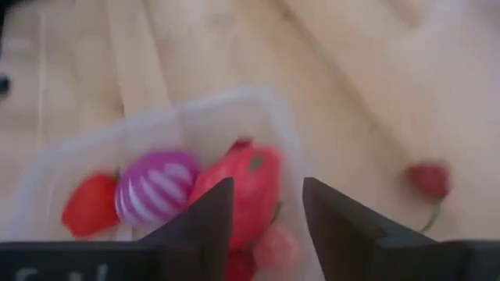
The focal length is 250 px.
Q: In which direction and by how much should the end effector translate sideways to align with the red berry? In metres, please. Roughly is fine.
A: left 0.12
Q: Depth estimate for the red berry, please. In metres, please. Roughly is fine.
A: 0.18
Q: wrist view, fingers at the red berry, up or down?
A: down
